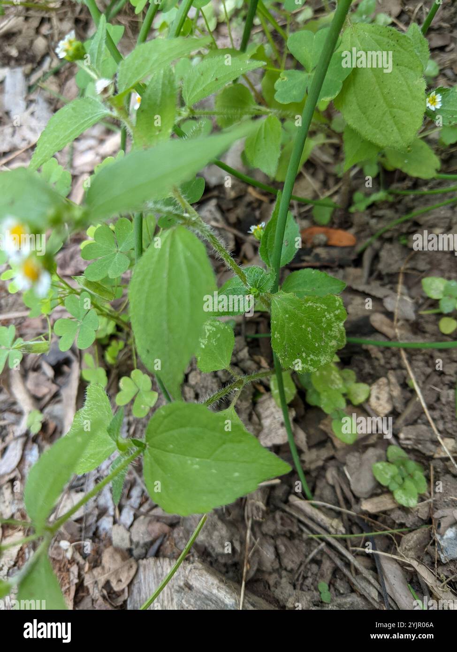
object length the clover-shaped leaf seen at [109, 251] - 27 millimetres
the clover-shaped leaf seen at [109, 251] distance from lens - 199 millimetres
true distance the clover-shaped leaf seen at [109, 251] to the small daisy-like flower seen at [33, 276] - 90 millimetres
